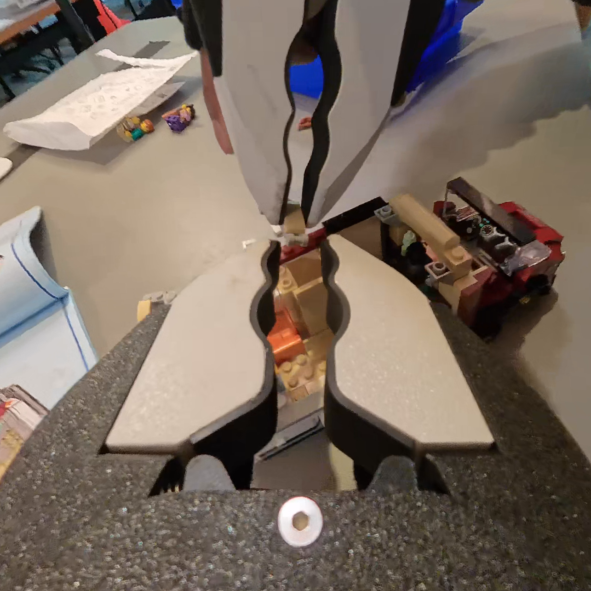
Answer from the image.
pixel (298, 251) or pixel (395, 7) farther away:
pixel (298, 251)
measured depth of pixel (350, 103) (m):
0.128
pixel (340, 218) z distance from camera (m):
0.174
